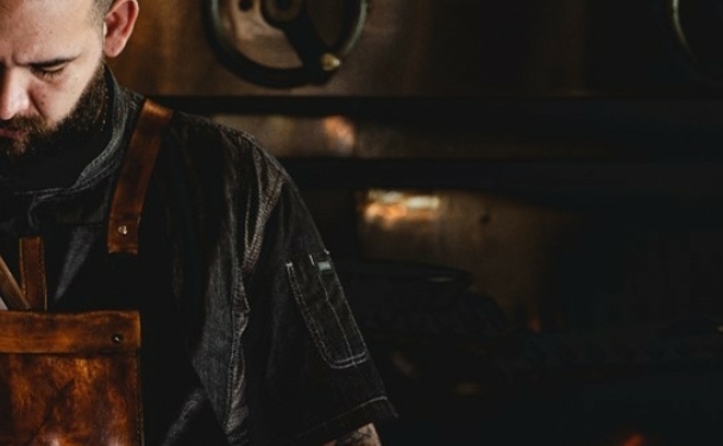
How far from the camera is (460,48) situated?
3.43m

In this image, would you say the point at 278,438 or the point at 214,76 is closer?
the point at 278,438

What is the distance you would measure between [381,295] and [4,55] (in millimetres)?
1442

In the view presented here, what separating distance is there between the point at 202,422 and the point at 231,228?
0.88 ft

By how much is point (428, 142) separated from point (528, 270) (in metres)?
0.33

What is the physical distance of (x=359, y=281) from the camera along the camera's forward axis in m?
3.48

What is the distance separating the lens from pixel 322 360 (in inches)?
92.5

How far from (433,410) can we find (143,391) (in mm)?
1283

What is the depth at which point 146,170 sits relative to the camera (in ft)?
7.66

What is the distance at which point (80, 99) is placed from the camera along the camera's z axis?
7.44ft

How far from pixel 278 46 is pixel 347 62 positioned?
0.14m

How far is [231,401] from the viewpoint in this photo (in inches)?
91.5

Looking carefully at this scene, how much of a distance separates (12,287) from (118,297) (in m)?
0.15

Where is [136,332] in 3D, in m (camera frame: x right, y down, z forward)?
(-0.30, 0.14, 2.28)

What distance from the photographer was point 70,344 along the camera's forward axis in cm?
226

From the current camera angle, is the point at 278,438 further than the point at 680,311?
No

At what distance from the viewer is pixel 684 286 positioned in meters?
3.60

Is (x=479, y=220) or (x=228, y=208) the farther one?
(x=479, y=220)

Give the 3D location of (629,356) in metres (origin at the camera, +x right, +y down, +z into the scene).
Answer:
(0.55, 0.27, 3.56)

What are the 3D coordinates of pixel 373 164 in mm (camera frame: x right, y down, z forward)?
(25, -119, 3540)

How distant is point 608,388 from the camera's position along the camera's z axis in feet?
11.7
